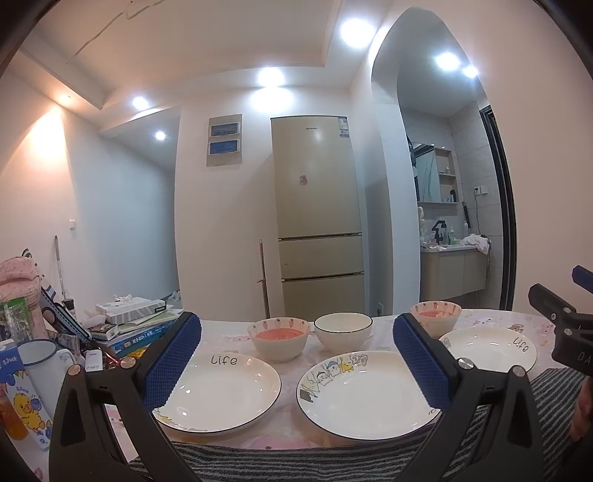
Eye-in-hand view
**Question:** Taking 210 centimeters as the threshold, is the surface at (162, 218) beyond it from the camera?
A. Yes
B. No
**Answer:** A. Yes

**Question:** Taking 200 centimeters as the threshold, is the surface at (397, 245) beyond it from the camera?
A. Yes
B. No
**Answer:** B. No

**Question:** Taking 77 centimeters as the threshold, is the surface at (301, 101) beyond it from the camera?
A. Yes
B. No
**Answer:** A. Yes

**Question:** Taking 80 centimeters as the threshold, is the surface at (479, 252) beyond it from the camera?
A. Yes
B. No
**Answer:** A. Yes

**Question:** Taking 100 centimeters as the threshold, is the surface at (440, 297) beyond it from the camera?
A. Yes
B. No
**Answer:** A. Yes

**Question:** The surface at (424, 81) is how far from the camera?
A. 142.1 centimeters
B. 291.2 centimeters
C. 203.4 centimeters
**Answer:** A. 142.1 centimeters

